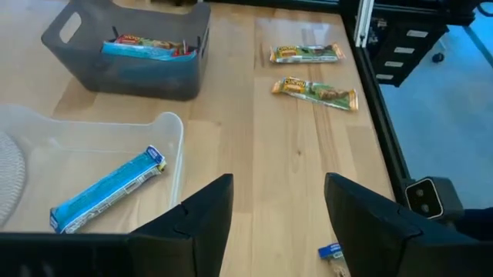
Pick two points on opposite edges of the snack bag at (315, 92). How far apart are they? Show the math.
True span: about 13.5 cm
Edges: (274, 84), (357, 101)
Span in pixels = sqrt((357 - 274)^2 + (101 - 84)^2) = 85 px
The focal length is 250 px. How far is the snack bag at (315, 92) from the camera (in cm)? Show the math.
Depth = focal length * true span / span in pixels = 250 * 13.5 / 85 = 39.7 cm
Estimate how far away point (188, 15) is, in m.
0.397
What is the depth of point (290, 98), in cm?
40.5
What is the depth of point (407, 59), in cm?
63.8
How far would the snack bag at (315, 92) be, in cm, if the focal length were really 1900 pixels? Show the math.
Depth = focal length * true span / span in pixels = 1900 * 13.5 / 85 = 301.8 cm
